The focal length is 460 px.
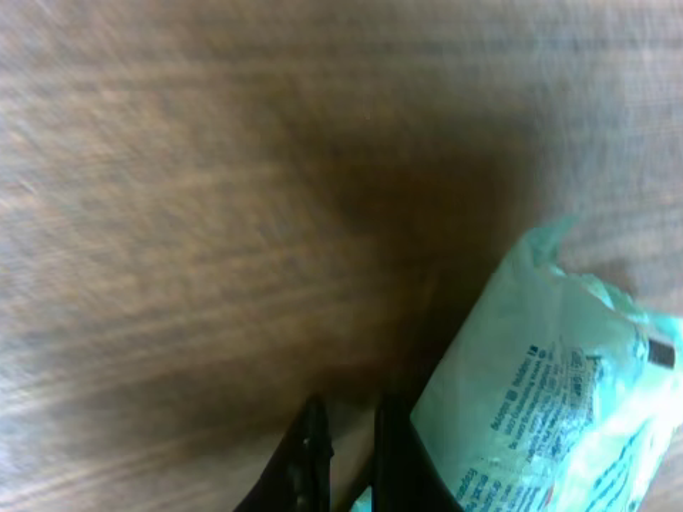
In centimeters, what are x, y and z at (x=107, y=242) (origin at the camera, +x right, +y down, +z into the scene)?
(-3.6, -0.2, 7.2)

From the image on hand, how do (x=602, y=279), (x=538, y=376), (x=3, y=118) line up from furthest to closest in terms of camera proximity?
1. (x=602, y=279)
2. (x=538, y=376)
3. (x=3, y=118)

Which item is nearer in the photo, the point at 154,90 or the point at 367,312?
the point at 154,90

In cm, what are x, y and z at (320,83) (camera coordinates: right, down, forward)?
(-0.3, -2.8, 7.6)

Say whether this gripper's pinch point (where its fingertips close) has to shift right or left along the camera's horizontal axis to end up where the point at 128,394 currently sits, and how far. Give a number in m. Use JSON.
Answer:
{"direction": "left", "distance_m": 0.039}

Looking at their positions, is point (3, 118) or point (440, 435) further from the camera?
point (440, 435)

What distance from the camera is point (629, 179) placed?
110 mm

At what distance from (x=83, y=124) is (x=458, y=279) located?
2.95 inches

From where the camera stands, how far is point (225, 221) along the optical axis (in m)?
0.08

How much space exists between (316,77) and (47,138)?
4.0 centimetres

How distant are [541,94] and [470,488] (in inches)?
3.11

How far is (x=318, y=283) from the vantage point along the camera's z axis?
88mm

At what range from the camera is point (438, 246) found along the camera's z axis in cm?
9.5

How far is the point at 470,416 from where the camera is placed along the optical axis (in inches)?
3.33

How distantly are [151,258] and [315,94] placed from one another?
1.48 inches

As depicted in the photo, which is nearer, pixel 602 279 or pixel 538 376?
pixel 538 376

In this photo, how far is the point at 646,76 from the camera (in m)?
0.10

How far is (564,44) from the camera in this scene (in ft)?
0.30

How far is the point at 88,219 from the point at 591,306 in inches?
3.45

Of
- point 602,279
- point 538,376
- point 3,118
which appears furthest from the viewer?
point 602,279

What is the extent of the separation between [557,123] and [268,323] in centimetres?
7.3

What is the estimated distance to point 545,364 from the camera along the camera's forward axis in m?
0.08

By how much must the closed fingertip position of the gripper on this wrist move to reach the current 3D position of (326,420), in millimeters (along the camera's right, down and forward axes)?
(-5, 1, 4)

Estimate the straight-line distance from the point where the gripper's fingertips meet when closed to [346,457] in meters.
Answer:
0.02

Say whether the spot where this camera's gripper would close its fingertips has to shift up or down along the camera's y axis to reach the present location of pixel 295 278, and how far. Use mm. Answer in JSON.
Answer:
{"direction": "up", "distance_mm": 30}

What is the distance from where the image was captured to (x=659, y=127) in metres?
0.11

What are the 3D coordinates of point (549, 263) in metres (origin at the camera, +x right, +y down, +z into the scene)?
(0.038, 0.001, 0.082)
